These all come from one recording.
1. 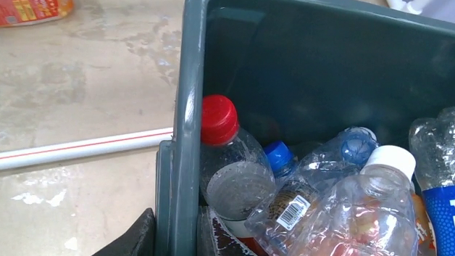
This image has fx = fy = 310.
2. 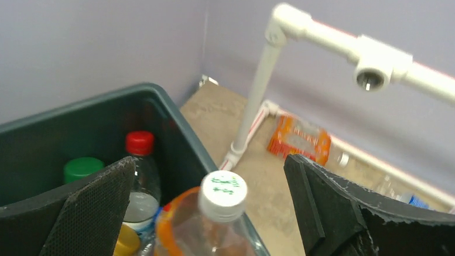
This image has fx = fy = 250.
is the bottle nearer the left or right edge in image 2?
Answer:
left
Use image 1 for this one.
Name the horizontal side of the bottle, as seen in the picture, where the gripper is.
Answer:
left
